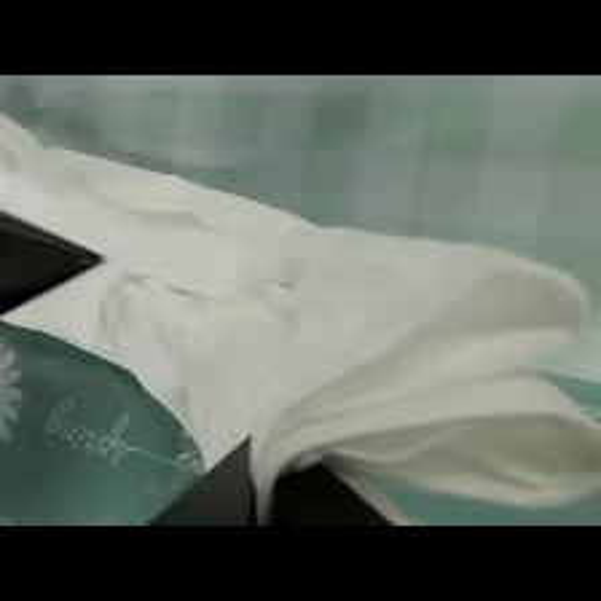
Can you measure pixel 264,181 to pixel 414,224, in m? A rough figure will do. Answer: Somewhere around 0.12m.
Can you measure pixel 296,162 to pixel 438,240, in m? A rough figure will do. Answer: Somewhere around 0.12m.
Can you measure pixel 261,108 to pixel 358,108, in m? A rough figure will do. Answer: Somewhere around 0.07m.
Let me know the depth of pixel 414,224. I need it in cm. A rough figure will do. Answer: That's 40cm.
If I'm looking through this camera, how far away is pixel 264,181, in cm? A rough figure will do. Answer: About 45cm from the camera.
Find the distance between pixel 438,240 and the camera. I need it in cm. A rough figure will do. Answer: The depth is 39cm.
